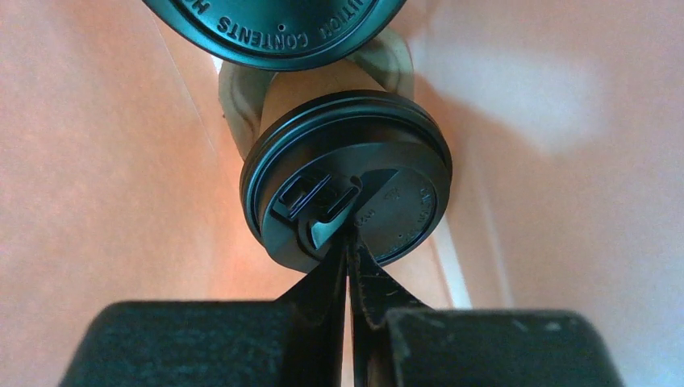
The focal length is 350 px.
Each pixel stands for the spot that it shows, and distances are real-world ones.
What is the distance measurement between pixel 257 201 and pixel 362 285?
0.193 ft

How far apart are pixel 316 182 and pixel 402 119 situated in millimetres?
39

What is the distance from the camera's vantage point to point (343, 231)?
0.142 metres

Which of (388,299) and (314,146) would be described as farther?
(314,146)

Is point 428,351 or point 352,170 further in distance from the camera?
point 352,170

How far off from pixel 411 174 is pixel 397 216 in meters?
0.022

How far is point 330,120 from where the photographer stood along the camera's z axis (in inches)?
4.75

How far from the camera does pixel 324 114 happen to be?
0.391 ft

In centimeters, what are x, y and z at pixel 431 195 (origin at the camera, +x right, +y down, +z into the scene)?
(3.5, 0.1, 14.6)

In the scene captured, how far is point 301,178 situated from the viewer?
0.122 m

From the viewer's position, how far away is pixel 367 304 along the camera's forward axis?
0.075 meters

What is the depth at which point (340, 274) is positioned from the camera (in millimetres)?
98

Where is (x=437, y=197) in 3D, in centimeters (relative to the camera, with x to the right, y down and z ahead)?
(3.8, 0.2, 14.7)

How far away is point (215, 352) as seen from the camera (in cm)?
3.0

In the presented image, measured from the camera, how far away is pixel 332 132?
0.393ft

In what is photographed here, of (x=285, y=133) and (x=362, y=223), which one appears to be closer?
(x=285, y=133)

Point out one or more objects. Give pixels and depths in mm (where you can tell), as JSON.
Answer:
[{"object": "lidded cup", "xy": [379, 194], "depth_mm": 139}, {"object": "orange bag", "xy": [97, 161]}]
